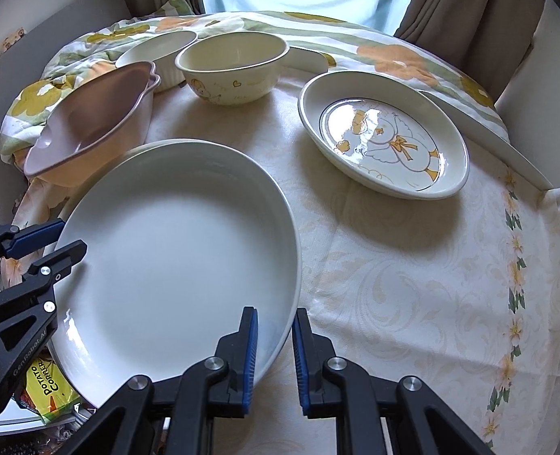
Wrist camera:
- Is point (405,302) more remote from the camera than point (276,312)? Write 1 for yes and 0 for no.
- 1
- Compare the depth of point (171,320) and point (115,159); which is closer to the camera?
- Point (171,320)
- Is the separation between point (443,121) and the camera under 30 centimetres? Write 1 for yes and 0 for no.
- 1
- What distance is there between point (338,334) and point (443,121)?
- Roughly 23.8 centimetres
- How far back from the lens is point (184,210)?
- Roughly 16.2 centimetres
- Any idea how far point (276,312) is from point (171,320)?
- Roughly 6.5 centimetres
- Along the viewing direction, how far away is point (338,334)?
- Roughly 14.3 centimetres
